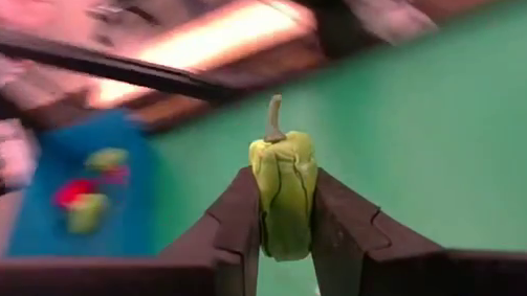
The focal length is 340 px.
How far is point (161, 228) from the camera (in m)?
0.34
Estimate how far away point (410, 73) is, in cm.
33.3
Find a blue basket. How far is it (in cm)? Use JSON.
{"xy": [41, 238], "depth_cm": 34.9}
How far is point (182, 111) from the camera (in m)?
0.40
